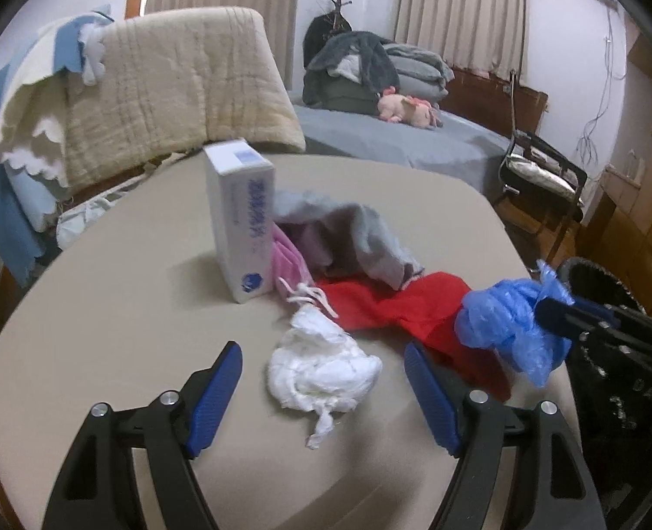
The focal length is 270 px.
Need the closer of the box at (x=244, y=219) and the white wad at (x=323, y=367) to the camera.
The white wad
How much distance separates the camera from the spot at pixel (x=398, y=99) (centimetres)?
106.1 cm
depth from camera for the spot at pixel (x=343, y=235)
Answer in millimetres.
187 mm
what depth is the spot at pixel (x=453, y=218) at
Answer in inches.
12.7 in
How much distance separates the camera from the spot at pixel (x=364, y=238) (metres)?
0.177 m
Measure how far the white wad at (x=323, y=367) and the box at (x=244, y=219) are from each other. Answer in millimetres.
93 mm
